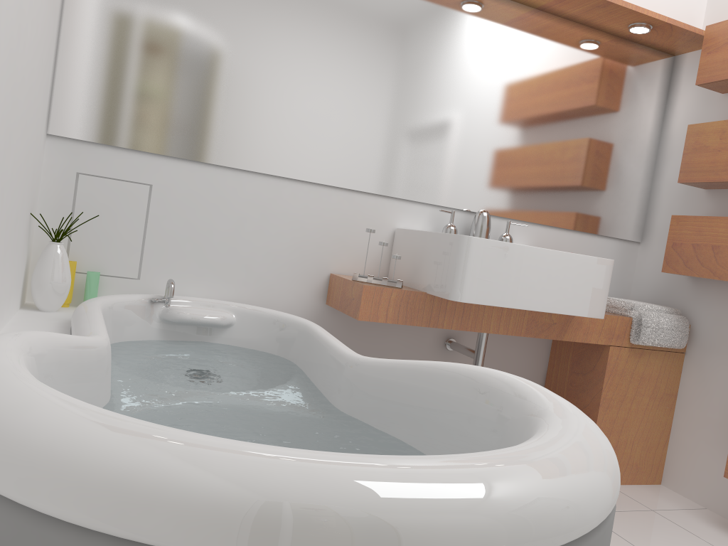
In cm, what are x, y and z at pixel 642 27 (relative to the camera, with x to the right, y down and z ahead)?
(116, -103, 264)

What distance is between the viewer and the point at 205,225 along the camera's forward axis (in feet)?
7.44

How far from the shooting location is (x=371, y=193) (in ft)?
8.16

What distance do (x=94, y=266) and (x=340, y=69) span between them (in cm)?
114

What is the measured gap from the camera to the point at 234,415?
1.40 meters

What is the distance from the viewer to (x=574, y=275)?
87.1 inches

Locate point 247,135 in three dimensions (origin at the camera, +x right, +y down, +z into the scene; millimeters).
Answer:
(-422, -497, 2277)

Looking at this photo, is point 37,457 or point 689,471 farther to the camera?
point 689,471

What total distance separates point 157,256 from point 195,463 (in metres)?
1.76

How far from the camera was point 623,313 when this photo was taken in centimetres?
262

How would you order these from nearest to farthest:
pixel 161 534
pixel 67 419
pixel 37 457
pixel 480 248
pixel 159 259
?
pixel 161 534 → pixel 37 457 → pixel 67 419 → pixel 480 248 → pixel 159 259

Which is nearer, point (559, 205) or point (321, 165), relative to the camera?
point (321, 165)

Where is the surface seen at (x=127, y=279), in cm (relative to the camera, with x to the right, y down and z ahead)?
(-82, 2, 219)

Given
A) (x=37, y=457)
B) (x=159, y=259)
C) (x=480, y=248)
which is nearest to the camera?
(x=37, y=457)

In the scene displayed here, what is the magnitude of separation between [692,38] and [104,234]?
2.52m

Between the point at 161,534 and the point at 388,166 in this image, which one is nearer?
the point at 161,534

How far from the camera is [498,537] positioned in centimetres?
60

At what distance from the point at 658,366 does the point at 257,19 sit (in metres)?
2.12

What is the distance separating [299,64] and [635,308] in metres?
1.66

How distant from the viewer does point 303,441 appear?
4.23 feet

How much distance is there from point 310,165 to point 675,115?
1.76 m

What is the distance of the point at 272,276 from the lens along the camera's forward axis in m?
2.38

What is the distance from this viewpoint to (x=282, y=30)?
2.28 meters
